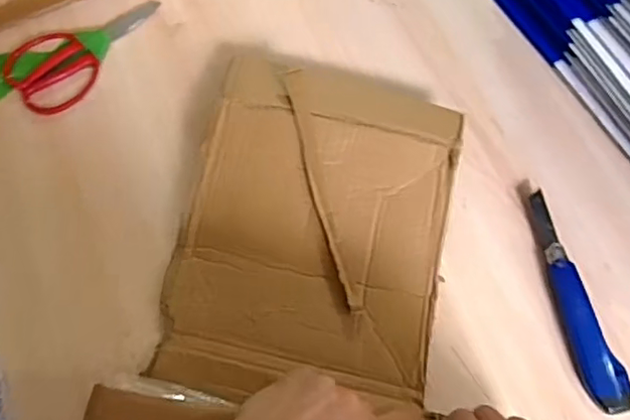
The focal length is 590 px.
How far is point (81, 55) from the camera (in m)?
0.67
